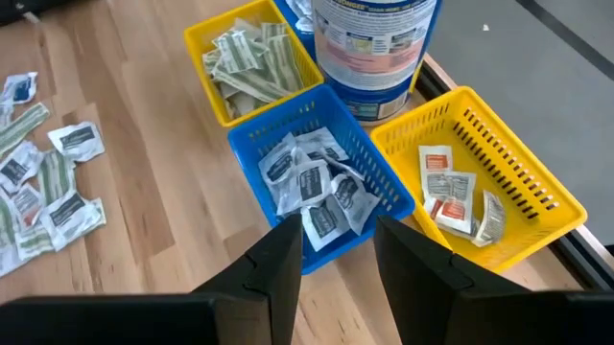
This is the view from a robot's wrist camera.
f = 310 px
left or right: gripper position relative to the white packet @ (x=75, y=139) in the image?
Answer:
right
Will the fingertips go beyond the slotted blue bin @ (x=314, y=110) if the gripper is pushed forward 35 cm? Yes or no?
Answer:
yes
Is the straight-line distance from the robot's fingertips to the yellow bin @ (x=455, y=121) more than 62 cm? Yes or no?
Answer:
no
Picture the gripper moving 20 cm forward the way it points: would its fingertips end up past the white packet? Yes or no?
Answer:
no
